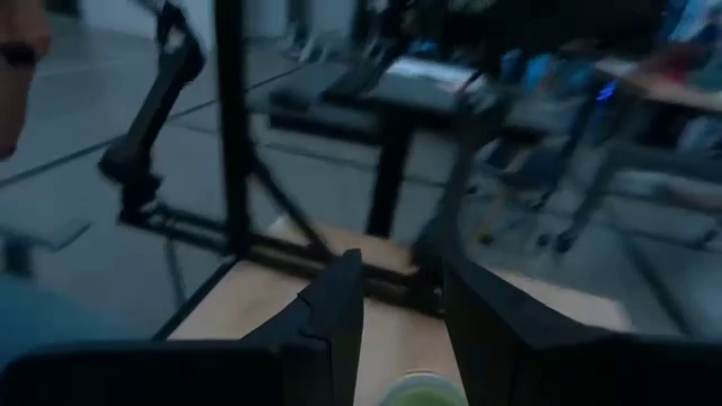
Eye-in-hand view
depth diff point (635, 213) - point (677, 300) (feet) = 1.9
depth diff point (657, 188) - point (174, 213) (feet) = 4.6
depth diff point (606, 218) - point (261, 306) (feet) = 5.1
point (616, 321) distance to camera (feet) = 2.3
